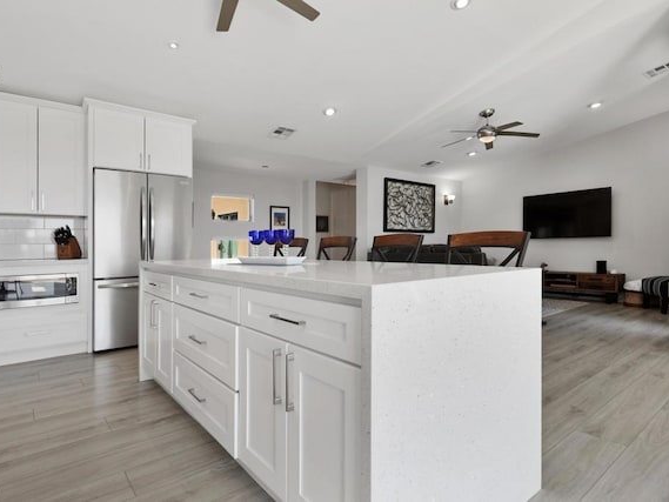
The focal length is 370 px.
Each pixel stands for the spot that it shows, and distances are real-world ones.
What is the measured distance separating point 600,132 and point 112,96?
24.5 feet

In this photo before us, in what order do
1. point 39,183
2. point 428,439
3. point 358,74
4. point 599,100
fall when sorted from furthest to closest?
point 599,100
point 358,74
point 39,183
point 428,439

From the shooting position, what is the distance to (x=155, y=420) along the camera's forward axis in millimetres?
1932

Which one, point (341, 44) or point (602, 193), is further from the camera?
point (602, 193)

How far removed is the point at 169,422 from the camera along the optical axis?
75.1 inches

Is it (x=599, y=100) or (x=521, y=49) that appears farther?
(x=599, y=100)

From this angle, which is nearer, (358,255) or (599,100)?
(599,100)

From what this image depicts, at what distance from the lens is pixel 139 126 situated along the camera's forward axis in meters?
3.57

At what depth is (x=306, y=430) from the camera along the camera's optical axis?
105 cm

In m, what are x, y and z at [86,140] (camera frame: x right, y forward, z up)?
(-2.33, 3.42, 1.04)

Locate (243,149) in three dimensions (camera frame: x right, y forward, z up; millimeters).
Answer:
(-1305, 5302, 1451)

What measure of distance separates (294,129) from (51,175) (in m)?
2.75

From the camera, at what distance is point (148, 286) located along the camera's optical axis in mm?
2333

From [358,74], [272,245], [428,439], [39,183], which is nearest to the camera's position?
[428,439]

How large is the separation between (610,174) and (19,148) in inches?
329

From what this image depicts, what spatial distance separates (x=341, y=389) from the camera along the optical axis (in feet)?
3.08

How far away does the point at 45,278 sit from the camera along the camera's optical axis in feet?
9.94

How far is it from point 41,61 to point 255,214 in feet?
15.4

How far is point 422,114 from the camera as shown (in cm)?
511

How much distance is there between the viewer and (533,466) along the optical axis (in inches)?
53.4

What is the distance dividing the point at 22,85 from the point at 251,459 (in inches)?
143

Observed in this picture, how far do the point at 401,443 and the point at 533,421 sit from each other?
2.35 feet

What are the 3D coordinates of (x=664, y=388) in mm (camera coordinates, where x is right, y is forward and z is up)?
(2075, 2408, -866)
